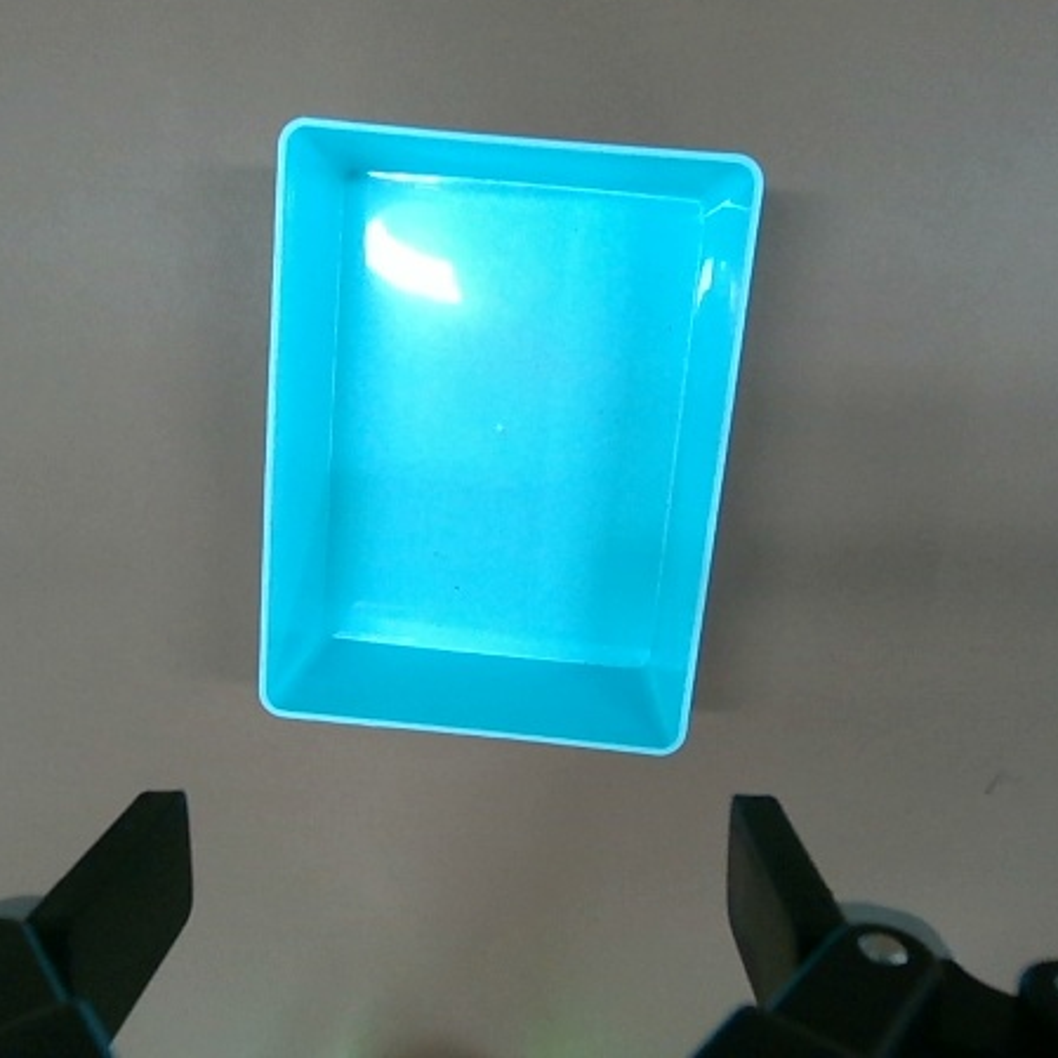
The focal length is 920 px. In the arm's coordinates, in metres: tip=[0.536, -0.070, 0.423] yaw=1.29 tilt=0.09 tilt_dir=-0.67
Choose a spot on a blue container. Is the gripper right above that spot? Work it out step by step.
Blue container: pixel (512, 314)
Going straight down, the gripper lands at: (523, 484)
Error right in the picture ≈ -0.005 m
Error up in the picture ≈ 0.107 m
Picture right, in the arm's axes = (cos(yaw), sin(yaw)) = (cos(1.29), sin(1.29)) = (0.277, 0.961)
Picture up, in the arm's axes = (-sin(yaw), cos(yaw)) = (-0.961, 0.277)
Move = error right × picture right + error up × picture up = -0.005 × (0.277, 0.961) + 0.107 × (-0.961, 0.277) = (-0.104, 0.025) m
New position = tip + move = (0.536, -0.070) + (-0.104, 0.025) = (0.432, -0.045) m
Distance to move = √((-0.104)² + 0.025²) = 0.107 m
Lined up (within 0.02 m)? 0.107 ≥ 0.02, so no
